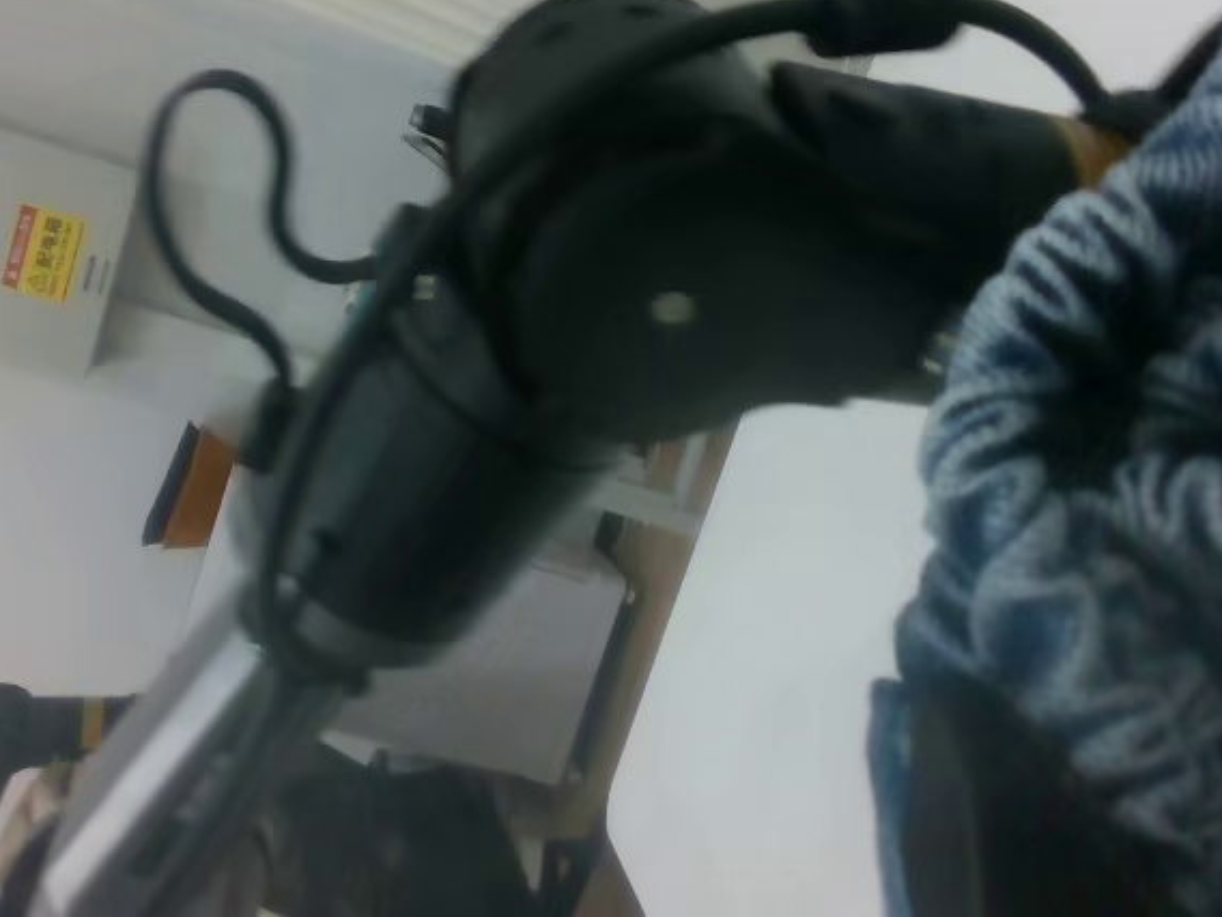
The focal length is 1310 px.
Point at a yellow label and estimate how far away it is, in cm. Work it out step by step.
Location: (50, 250)
Endpoints: (33, 295), (54, 211)
Apparent span = sqrt((54 - 33)**2 + (295 - 211)**2) = 87 px
True span ~ 19.7 cm
Distance = focal length * true span / apparent span = 1310 * 19.7 / 87 = 296.6 cm
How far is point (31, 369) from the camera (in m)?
3.039
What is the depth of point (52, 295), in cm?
297.1
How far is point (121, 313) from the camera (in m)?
3.045
